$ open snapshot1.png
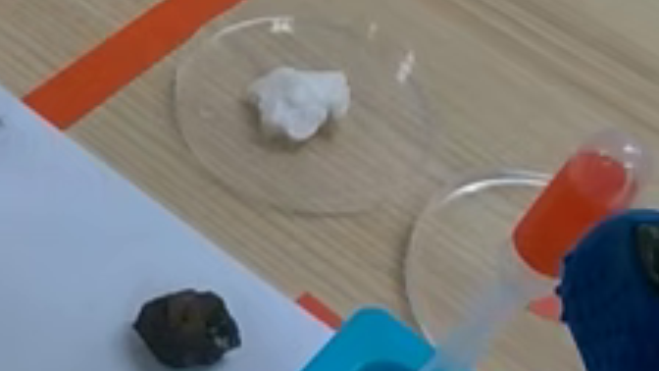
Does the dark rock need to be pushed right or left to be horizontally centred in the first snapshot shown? Right.
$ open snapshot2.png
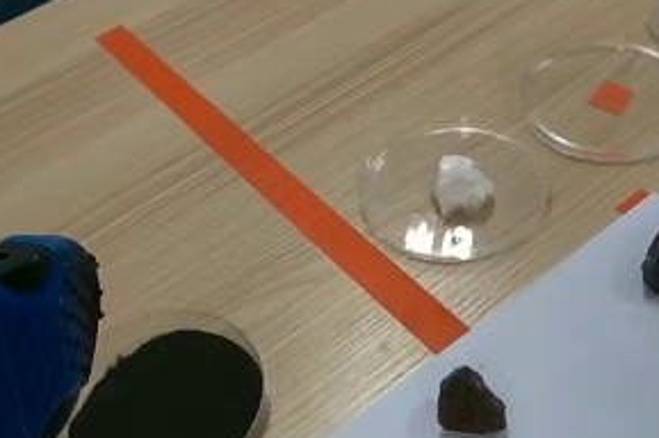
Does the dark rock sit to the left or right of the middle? Right.
